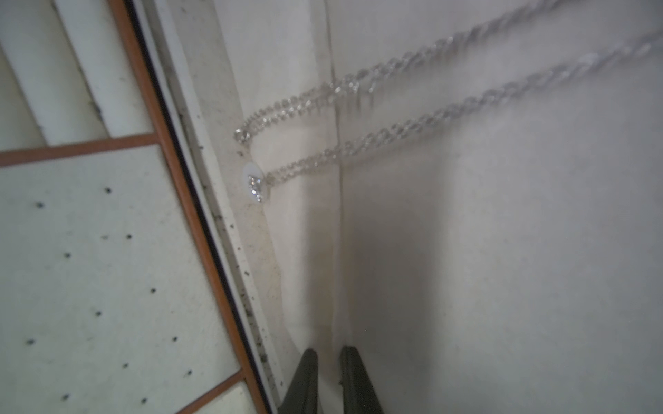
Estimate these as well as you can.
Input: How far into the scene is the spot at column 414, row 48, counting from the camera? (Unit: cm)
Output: 6.1
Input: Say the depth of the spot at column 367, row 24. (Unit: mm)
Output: 65
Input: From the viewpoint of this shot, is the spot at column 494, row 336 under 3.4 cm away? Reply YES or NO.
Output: NO.
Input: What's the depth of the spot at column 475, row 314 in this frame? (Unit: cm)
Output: 7.3
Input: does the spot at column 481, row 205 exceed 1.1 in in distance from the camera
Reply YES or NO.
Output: YES.
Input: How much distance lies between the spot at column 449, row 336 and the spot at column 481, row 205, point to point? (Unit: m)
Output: 0.043
